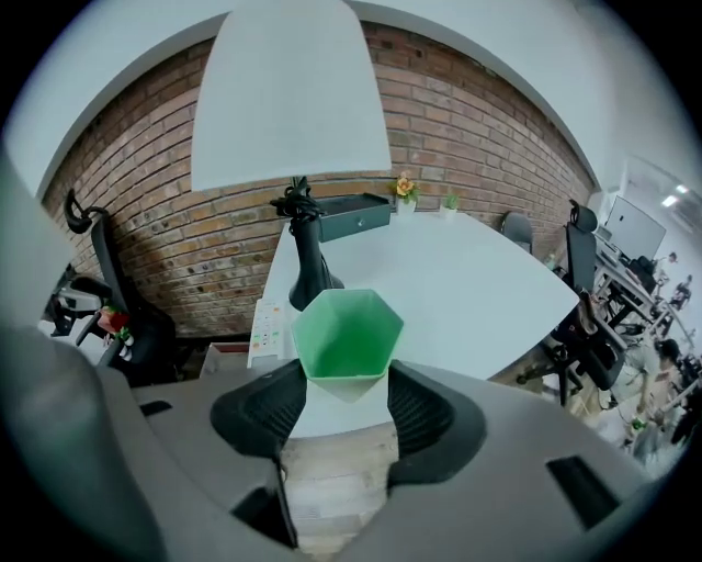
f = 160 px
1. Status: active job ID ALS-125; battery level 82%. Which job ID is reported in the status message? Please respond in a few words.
Job ID ALS-125
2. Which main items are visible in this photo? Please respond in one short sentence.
The photo shows a green hexagonal container, a white table, a dark drawer unit, small potted plants, a black object with cables on top, and several office chairs.
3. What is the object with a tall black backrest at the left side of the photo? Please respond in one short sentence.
It is a black office chair.
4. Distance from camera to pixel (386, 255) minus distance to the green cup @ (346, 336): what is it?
27.2 cm.
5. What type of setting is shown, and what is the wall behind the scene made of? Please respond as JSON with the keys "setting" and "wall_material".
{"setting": "office or workspace", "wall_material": "brick"}
